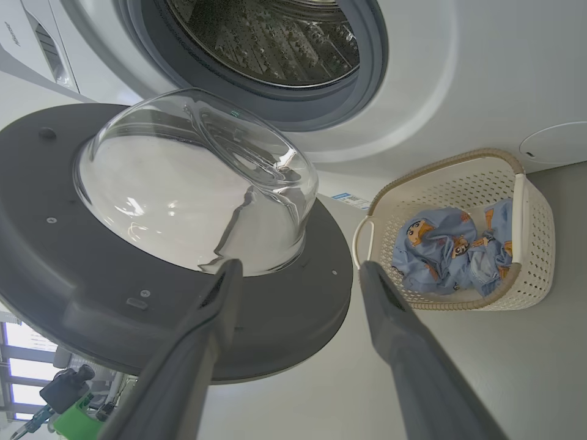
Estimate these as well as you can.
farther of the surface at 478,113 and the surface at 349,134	The surface at 349,134.
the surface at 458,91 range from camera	31.7 centimetres.
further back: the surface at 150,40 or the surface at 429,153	The surface at 429,153.
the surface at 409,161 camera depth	48.8 centimetres.
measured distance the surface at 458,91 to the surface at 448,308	26.1 centimetres.
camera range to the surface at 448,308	38.5 centimetres.
